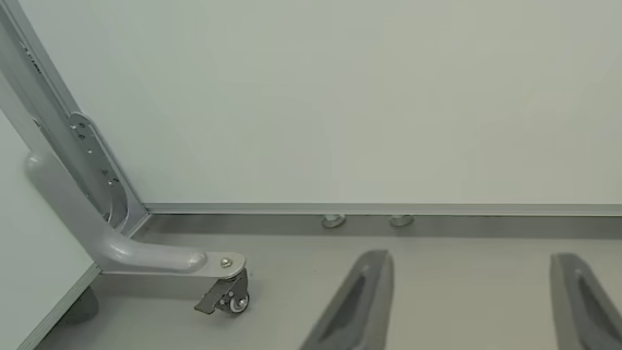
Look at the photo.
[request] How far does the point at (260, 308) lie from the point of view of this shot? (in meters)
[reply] 0.760 meters
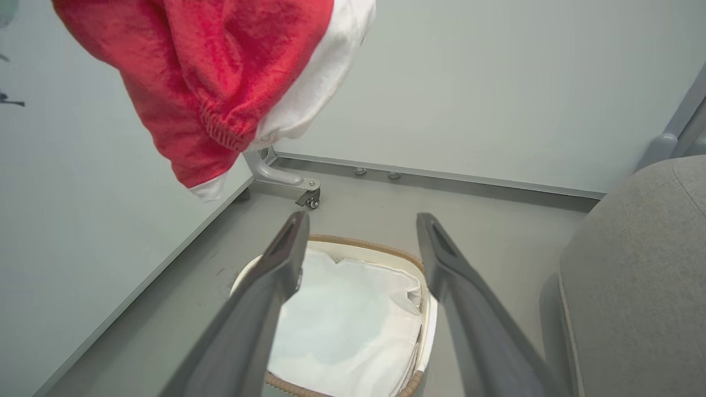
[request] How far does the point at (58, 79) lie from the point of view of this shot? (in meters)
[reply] 0.371 meters
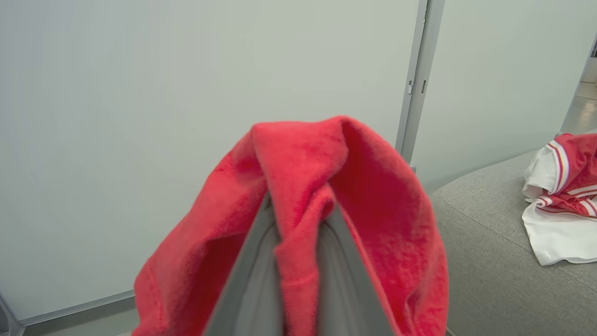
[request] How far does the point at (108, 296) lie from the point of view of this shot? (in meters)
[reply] 0.576 meters
